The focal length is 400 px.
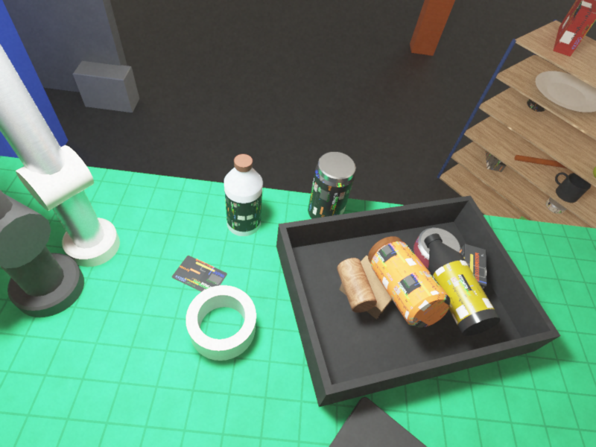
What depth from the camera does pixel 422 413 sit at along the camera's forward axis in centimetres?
63.2

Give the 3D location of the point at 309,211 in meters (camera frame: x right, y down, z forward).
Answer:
(0.024, -0.024, 0.827)

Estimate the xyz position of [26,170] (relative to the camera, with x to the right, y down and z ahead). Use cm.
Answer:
(-37.5, -7.2, 55.8)

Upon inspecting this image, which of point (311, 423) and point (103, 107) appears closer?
point (311, 423)

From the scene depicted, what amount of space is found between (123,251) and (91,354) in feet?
0.630

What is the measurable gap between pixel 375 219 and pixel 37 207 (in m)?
0.655

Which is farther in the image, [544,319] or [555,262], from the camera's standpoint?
[555,262]

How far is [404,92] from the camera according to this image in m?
2.554

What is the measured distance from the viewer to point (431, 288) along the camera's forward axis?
0.606 m

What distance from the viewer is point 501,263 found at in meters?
0.746

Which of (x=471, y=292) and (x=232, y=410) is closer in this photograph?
(x=232, y=410)

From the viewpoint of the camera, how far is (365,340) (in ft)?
2.264

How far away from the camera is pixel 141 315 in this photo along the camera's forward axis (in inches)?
26.76

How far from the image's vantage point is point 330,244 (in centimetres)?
80.0

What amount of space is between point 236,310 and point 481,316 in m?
0.397

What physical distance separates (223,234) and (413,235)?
388 mm

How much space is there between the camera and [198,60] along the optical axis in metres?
2.534
